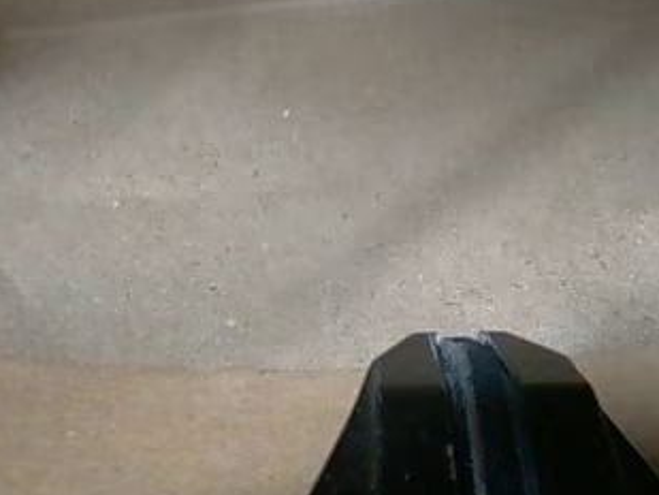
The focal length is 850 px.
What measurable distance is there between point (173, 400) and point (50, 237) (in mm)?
48

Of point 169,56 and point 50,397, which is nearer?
point 50,397

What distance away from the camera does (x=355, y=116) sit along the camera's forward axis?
15.8cm

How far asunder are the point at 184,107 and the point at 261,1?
0.03 m

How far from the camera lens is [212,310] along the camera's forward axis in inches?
5.28

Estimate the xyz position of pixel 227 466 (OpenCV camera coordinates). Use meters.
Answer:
(-0.013, 0.029, 0.111)

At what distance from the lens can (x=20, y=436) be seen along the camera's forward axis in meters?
0.12

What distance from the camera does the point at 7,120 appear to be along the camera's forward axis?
0.587 feet

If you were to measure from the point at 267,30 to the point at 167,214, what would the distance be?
0.05 m

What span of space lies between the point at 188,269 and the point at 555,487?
0.09 m

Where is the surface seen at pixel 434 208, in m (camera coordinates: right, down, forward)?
(0.017, -0.006, 0.137)

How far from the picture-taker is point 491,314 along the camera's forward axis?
0.391 ft

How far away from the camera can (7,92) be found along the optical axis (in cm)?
18.5

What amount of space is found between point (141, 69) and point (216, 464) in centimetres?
9.8

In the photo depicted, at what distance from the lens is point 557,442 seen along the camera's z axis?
68mm

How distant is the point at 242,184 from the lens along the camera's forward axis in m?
0.15

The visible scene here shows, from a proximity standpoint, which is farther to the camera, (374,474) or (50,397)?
(50,397)

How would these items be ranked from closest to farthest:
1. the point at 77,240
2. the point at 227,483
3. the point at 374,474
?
the point at 374,474, the point at 227,483, the point at 77,240

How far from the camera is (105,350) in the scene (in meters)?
0.13

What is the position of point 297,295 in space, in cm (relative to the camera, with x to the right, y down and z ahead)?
(-0.5, 0.8, 13.2)

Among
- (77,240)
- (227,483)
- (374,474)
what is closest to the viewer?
(374,474)

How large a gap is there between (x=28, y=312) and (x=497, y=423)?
0.10 metres

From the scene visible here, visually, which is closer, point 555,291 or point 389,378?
point 389,378
